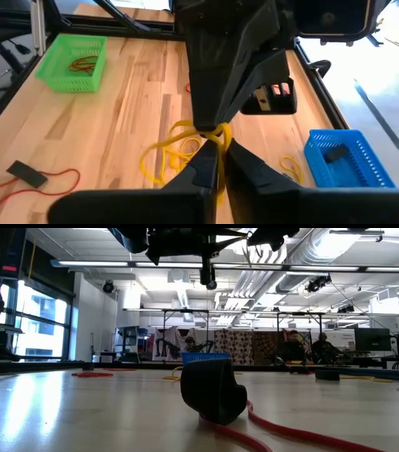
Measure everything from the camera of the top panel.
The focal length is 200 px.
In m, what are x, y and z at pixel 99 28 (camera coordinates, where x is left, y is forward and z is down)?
(0.306, 0.591, -0.248)

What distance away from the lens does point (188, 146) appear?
15.97 inches

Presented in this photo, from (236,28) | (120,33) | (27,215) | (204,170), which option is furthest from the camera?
(120,33)

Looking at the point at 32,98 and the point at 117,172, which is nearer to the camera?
the point at 117,172

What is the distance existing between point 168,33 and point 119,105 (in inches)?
11.29

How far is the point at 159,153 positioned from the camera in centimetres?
38.8

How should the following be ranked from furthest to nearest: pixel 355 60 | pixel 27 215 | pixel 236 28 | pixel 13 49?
pixel 355 60
pixel 13 49
pixel 27 215
pixel 236 28

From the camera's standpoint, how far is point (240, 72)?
0.357 feet

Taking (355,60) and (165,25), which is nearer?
(165,25)

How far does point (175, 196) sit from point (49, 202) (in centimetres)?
39.1

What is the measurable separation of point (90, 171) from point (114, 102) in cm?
15.8

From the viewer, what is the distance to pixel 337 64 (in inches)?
85.43

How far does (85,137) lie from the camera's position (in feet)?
1.286

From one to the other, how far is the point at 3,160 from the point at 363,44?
3331mm

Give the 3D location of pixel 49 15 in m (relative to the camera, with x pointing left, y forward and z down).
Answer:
(0.410, 0.533, -0.258)

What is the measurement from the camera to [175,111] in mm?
456

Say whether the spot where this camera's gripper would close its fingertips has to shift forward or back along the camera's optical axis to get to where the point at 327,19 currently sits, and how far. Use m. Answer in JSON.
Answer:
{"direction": "forward", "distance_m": 0.025}

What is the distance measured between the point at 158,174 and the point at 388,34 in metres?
3.470

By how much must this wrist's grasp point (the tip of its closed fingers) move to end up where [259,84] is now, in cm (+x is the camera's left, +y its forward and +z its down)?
(-2.5, 2.0, -3.6)

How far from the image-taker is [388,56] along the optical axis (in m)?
2.366

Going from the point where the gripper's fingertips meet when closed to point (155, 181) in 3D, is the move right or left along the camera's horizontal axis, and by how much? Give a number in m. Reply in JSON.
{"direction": "left", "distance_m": 0.095}

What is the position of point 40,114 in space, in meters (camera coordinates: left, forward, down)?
(0.334, 0.411, 0.004)

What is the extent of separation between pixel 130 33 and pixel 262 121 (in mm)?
454

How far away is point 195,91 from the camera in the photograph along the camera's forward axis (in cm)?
10.9

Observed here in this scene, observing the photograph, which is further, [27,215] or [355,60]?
[355,60]

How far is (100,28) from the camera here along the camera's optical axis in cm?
59.2

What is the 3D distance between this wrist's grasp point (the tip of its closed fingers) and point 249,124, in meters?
0.358
